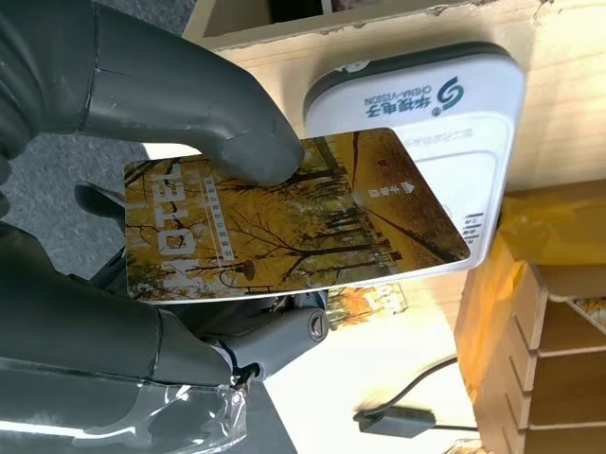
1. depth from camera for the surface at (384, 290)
0.295 metres
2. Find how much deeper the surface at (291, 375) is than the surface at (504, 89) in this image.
0.241 metres
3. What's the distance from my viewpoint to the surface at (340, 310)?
0.312 metres
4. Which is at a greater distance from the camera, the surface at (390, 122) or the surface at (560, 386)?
the surface at (560, 386)
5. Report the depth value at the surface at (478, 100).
0.162 metres
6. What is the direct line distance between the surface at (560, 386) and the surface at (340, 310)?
0.144 metres
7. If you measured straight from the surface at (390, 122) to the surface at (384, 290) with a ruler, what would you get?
0.159 metres
